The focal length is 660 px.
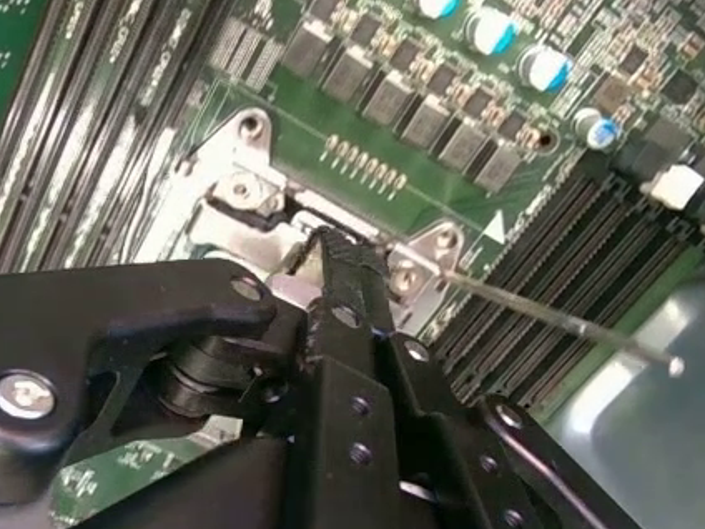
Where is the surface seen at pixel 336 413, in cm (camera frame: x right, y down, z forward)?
(-0.2, 2.0, 8.6)

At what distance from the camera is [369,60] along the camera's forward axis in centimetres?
14.6

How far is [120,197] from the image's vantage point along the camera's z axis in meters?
0.156

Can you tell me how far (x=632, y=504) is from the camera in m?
0.167

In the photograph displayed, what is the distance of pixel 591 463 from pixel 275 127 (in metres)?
0.124

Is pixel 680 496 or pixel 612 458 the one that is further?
pixel 612 458

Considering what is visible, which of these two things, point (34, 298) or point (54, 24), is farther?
point (54, 24)

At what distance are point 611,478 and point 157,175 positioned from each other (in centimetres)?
14.0

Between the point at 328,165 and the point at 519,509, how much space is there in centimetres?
9.6

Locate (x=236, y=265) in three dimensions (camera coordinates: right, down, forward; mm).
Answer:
(-21, 0, 120)

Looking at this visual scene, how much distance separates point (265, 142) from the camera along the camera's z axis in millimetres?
154

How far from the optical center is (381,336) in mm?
135

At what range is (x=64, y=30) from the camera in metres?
0.138

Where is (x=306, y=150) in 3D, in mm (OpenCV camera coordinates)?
(-11, -27, 157)

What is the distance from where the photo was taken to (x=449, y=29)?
0.148 m

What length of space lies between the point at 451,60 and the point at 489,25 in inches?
0.47

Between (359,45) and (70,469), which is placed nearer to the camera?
(359,45)

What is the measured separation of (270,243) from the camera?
0.522 ft

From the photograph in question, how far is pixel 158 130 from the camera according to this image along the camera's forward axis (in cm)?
15.1

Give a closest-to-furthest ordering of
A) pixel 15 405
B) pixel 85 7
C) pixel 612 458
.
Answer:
1. pixel 15 405
2. pixel 85 7
3. pixel 612 458

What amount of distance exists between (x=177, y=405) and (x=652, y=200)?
115mm

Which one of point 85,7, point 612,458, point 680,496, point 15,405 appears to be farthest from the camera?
point 612,458

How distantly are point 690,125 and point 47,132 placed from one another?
0.150 m
